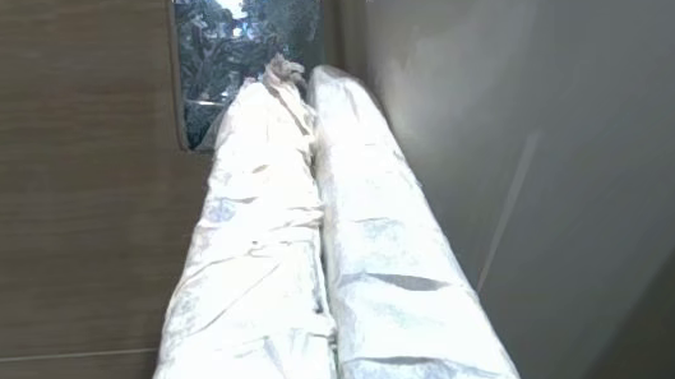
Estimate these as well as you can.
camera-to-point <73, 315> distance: 51.9 centimetres.
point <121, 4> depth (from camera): 37.9 centimetres.
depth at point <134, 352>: 55.5 centimetres.
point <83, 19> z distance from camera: 38.0 centimetres.
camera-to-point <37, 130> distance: 41.6 centimetres.
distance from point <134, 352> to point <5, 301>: 9.8 centimetres.
